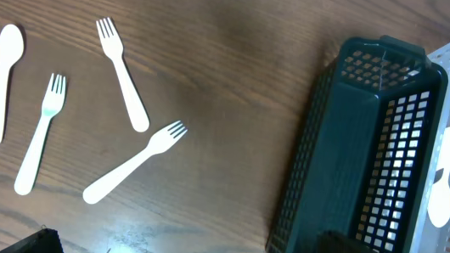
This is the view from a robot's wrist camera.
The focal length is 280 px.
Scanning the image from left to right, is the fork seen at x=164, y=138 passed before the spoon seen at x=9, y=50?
no

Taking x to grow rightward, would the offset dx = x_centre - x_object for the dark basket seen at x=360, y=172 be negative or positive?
negative

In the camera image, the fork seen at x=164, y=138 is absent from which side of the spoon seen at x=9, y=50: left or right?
left

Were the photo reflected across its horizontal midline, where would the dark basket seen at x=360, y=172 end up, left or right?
right

